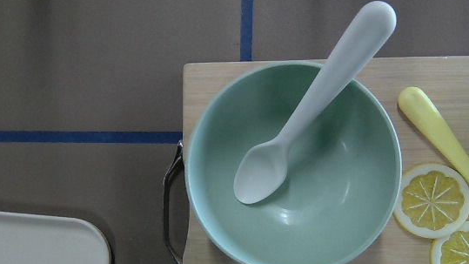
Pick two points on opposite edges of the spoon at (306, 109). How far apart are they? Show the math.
Actual size: about 16.0 cm
Opposite edges: (240, 200), (385, 3)
Apparent size = sqrt((385 - 240)^2 + (200 - 3)^2) = 245 px
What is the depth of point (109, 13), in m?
0.35
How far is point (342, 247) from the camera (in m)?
0.26
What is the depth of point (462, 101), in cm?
31.9
